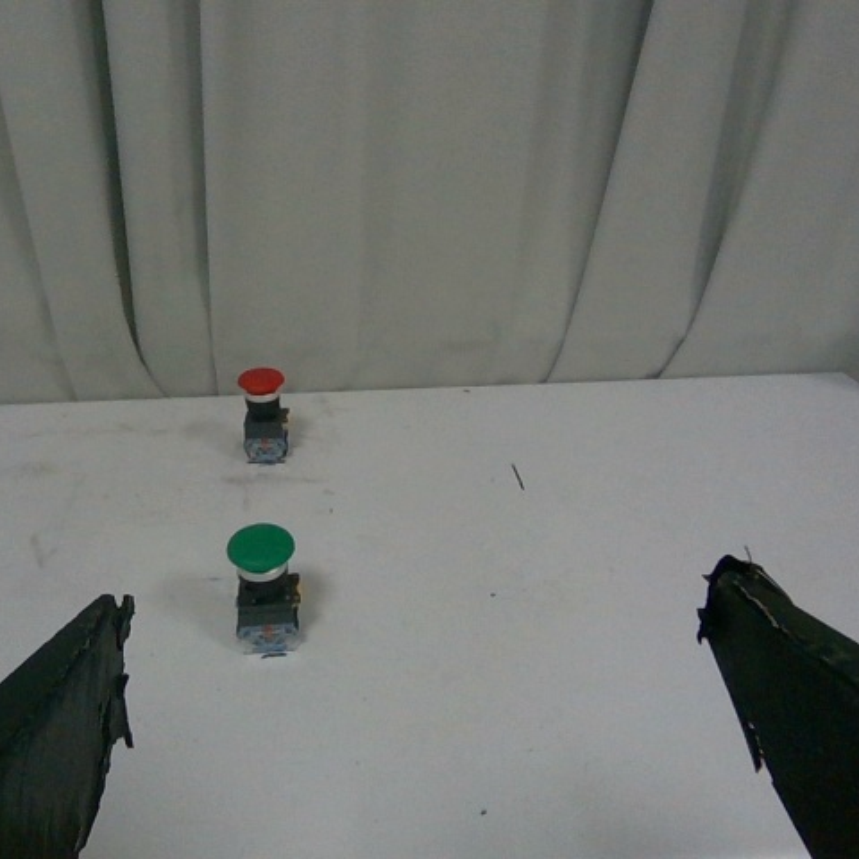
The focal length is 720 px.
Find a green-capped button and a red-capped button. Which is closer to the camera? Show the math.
Green-capped button: at (260, 546), depth ≈ 39.6 cm
Red-capped button: at (263, 380), depth ≈ 58.0 cm
Depths: 39.6 < 58.0
Answer: green-capped button
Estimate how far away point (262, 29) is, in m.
0.519
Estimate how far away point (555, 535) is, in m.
0.520
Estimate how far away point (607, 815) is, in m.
0.339
